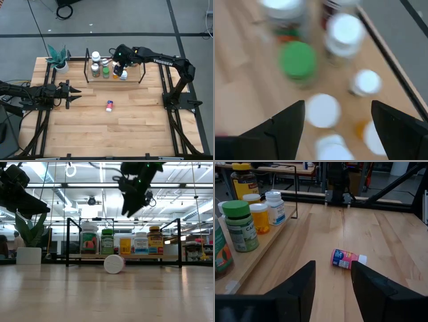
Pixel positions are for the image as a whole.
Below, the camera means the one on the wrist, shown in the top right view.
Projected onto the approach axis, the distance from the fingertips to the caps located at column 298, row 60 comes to 2.9 in.
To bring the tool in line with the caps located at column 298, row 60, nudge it left.
